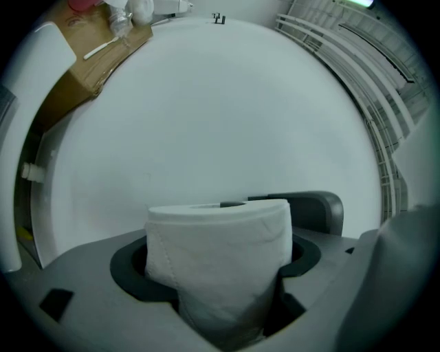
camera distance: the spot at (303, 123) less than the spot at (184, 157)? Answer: no
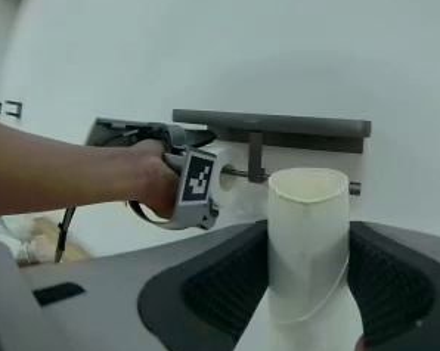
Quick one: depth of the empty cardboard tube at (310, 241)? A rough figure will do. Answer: about 0.10 m
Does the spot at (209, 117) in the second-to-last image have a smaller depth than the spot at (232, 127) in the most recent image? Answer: yes
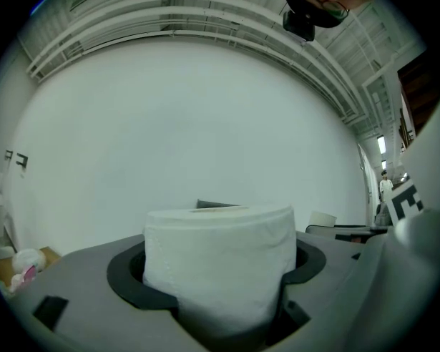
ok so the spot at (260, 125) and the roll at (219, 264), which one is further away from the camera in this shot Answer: the spot at (260, 125)
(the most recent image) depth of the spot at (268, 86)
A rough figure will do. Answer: about 0.67 m
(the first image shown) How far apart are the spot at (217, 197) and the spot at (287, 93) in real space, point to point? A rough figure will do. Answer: about 0.30 m
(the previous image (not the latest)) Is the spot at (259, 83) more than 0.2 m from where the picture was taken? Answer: yes
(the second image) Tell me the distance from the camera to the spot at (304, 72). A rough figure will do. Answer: about 0.32 m
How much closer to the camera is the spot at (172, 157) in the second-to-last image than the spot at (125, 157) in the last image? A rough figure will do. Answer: 0.09 m
